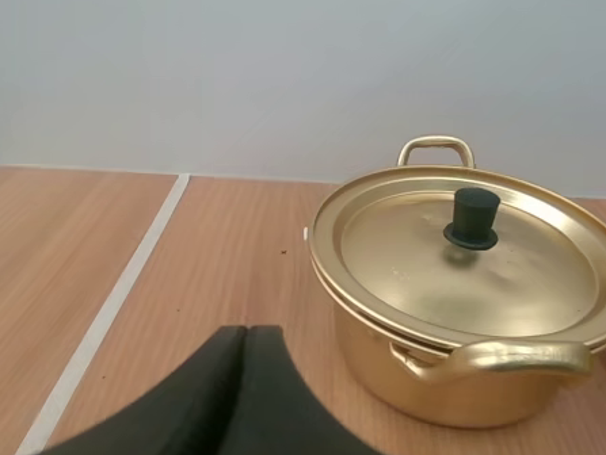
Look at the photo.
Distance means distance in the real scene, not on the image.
Judging from the image, how far is the spot at x=214, y=164 from the spot at x=445, y=272? Tell me briefly. -> Roughly 293 millimeters in a straight line.
Which is closest to the camera between the spot at x=214, y=164 and the spot at x=334, y=381? Answer in a sentence. -> That's the spot at x=334, y=381.
depth from camera for the spot at x=445, y=272
Tell me briefly. -> Depth: 256 millimeters.
Could you estimate how far the spot at x=467, y=293 is from the camera? Tell me briefly. -> Roughly 245 millimeters from the viewpoint.
Between the spot at x=73, y=195 and the spot at x=151, y=362, which is nearer the lens? Answer in a sentence. -> That's the spot at x=151, y=362.
Give me the depth of the spot at x=521, y=19. Tell me briefly. -> Maybe 405 millimeters.
